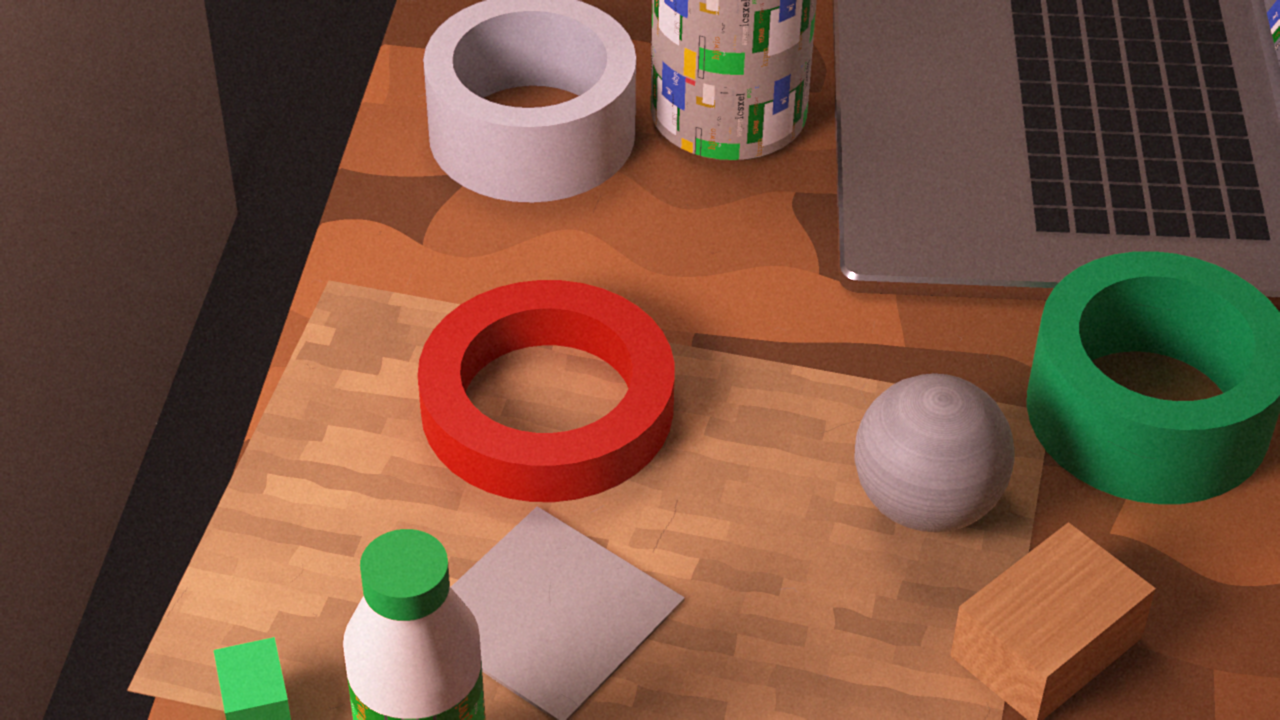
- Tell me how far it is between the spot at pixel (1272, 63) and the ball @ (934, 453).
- 37.3 centimeters.
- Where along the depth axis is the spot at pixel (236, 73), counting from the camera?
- 224.4 centimeters.
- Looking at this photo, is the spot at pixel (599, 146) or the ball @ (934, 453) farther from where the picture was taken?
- The spot at pixel (599, 146).
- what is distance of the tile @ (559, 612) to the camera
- 93.2 centimeters.
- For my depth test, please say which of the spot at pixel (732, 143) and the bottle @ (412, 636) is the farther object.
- The spot at pixel (732, 143).
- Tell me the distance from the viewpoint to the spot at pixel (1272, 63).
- 116.6 centimeters.
